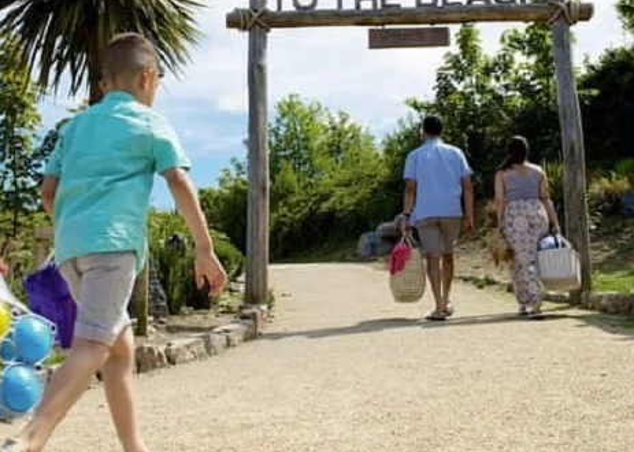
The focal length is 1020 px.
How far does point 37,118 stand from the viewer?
12.3m

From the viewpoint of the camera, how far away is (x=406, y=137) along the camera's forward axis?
1230 inches

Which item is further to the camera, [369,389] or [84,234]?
[369,389]

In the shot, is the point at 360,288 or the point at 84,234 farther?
the point at 360,288

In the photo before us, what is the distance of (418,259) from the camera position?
9.84 metres

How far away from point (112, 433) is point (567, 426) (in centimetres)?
215

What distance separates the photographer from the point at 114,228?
354 centimetres

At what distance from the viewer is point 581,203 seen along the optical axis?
37.6 feet

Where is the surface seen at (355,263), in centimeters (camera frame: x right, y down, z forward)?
(95, 93, 2582)

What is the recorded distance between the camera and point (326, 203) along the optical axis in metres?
33.5

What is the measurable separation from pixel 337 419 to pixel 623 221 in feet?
50.1

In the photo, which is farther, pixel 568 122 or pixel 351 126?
pixel 351 126

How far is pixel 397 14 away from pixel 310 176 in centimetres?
4314

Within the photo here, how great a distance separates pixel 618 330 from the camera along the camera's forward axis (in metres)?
8.10

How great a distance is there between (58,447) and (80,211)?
158 centimetres

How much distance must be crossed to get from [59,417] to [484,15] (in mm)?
9036

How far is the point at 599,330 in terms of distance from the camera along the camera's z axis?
8099 mm

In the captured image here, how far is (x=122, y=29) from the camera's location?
10513 mm

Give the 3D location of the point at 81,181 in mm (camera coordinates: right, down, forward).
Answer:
(-838, -158, 3593)

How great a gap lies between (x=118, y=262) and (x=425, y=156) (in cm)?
651

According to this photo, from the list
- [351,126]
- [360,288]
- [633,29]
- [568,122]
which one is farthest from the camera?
[351,126]

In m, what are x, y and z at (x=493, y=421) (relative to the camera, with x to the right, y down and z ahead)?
(0.78, 0.86, 4.63)

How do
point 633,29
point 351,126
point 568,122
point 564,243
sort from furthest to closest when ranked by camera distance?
1. point 351,126
2. point 633,29
3. point 568,122
4. point 564,243
